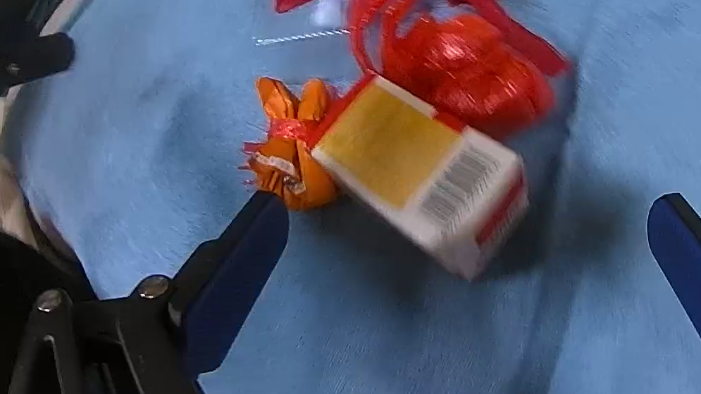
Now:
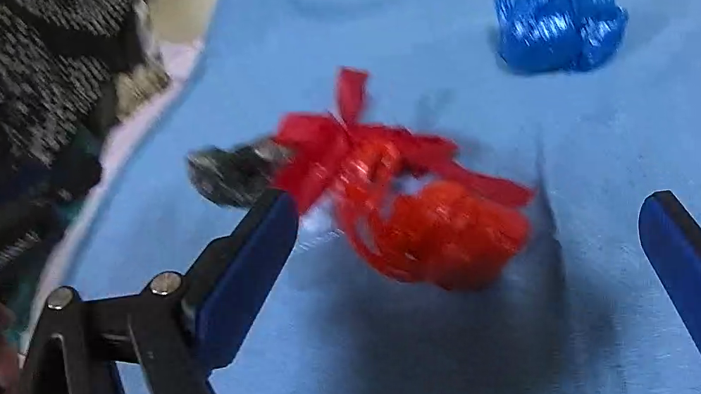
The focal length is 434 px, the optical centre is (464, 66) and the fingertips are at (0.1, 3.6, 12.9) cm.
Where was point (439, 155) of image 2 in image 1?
out of view
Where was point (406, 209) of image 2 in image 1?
[426, 33]
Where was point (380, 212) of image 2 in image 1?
[398, 26]
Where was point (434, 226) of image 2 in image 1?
[451, 60]
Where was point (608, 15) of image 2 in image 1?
out of view
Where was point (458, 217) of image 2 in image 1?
[479, 61]
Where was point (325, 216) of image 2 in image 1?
[338, 9]
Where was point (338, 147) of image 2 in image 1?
out of view
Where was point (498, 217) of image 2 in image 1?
[522, 76]
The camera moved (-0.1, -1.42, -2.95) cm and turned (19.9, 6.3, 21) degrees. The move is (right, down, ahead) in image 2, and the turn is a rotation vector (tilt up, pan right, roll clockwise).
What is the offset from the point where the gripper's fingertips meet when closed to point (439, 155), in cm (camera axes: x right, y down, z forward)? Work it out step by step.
In image 1: out of view, so can't triangulate
Depth by eye ≈ 27.3 cm
Right of the camera = (x − centre x) × depth / focal length = (439 − 464) × 27.3 / 434 = -1.6 cm
Down from the camera = (y − centre y) × depth / focal length = (155 − 66) × 27.3 / 434 = 5.6 cm
From the fingertips = (right, down, depth) − fingertips = (-1.6, 5.6, 27.3) − (0.1, 3.6, 12.9) = (-1.7, 2.0, 14.4) cm
Between the fingers? no
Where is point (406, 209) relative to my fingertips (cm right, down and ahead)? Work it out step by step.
In image 1: (426, 33)
Lens distortion: too large to triangulate
Depth by eye ≈ 21.8 cm
Right of the camera ≈ -3.0 cm
Down from the camera ≈ 7.5 cm
From the fingertips = (right, down, depth) − fingertips = (-3.0, 7.5, 21.8) − (0.1, 3.6, 12.9) = (-3.1, 3.9, 8.9) cm
Between the fingers? no
